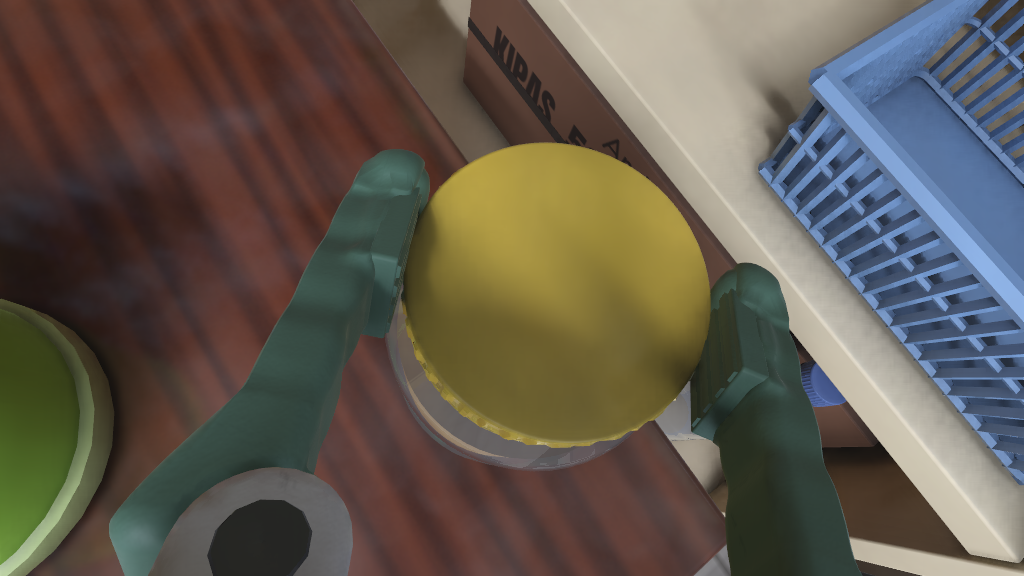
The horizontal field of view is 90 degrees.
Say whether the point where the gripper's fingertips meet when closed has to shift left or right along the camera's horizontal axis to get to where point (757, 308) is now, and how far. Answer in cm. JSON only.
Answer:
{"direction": "right", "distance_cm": 4.3}

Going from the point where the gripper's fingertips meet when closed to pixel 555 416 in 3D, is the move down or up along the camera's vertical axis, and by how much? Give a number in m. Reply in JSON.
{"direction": "down", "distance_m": 0.036}

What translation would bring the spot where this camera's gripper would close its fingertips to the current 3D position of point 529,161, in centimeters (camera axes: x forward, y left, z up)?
(-0.2, 0.9, 2.5)

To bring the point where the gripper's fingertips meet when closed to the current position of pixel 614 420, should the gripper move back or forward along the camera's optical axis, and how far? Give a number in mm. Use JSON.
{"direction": "back", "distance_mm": 19}

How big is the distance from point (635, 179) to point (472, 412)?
0.240 feet

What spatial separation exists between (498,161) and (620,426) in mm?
71

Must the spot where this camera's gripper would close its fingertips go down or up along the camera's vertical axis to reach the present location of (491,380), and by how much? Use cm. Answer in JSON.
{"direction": "down", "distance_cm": 2.8}

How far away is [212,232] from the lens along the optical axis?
0.26 m

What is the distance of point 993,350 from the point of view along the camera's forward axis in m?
0.25

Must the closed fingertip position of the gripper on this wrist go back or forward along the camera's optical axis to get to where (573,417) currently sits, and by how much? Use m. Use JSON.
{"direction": "back", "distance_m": 0.020}

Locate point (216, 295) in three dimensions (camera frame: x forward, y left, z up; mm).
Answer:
(247, 141, -4)

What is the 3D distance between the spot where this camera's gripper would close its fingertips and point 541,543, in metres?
0.16

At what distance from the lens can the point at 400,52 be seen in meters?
0.72

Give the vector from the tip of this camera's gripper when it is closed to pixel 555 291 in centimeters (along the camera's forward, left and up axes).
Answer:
(-1.2, 0.3, -0.9)

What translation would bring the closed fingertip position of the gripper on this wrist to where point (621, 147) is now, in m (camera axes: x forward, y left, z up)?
(0.370, -0.093, 0.129)

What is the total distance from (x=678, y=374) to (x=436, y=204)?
0.231 ft

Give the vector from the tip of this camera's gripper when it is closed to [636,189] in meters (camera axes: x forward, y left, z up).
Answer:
(0.000, -0.019, 0.018)

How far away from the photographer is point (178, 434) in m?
0.23

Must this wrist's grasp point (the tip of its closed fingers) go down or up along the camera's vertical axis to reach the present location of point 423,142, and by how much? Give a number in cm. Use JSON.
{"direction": "up", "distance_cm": 7.3}

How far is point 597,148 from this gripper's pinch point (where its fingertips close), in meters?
0.43
